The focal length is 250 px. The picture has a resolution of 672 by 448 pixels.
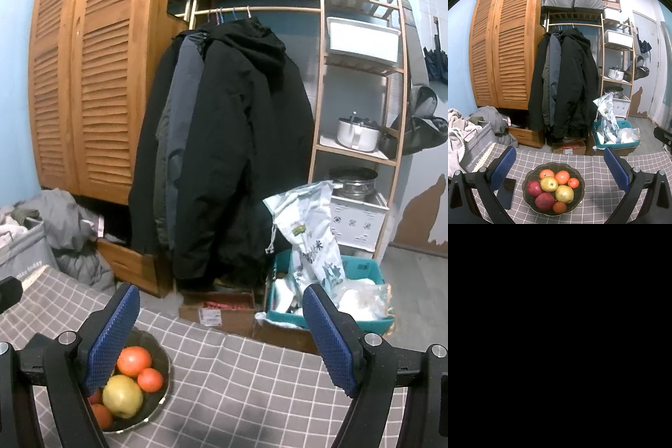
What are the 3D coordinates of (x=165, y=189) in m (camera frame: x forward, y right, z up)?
(0.683, -0.161, 0.094)

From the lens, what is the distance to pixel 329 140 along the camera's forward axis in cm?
80.7

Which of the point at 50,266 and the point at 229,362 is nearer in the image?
the point at 229,362

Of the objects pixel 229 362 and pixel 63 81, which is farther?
pixel 63 81

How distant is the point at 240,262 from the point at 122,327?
69.5 cm

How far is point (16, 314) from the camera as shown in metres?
0.45

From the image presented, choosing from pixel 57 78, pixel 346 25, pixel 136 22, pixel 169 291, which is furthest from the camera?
pixel 169 291

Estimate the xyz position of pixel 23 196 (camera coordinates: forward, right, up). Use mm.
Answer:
(1003, -1032, 136)

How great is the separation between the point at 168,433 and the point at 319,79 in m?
0.94

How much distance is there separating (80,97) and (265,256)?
2.818 ft

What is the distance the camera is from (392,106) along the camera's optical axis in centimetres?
78.4

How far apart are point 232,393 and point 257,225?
0.44 meters

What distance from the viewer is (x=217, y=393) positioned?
1.211 feet

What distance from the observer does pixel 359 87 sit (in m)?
0.82

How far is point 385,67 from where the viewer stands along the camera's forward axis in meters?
0.58

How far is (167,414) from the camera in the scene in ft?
1.07

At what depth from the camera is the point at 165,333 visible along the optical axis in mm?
486

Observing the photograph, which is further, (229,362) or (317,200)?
(317,200)

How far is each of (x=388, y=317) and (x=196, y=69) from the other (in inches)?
32.71

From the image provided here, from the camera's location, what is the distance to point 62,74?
722 mm

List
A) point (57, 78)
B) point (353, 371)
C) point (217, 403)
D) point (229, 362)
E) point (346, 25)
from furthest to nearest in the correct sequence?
1. point (57, 78)
2. point (346, 25)
3. point (229, 362)
4. point (217, 403)
5. point (353, 371)

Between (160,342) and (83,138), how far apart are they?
2.588ft

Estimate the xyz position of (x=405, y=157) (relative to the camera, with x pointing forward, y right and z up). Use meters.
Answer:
(0.872, 0.792, 0.287)
